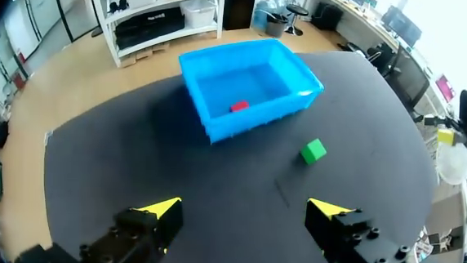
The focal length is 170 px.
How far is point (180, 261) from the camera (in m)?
0.19
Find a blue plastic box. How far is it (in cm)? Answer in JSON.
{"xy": [252, 122], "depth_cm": 28.5}
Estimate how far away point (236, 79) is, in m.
0.35
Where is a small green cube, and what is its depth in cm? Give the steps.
Position in the image: (313, 151)
Opposite edges: (307, 143), (318, 160)
Span in pixels = √((318 − 307)² + (160 − 143)²) = 20 px
True span ≈ 3.3 cm
Distance = focal length × true span / span in pixels = 170 × 3.3 / 20 = 28.1 cm
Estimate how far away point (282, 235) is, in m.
0.23
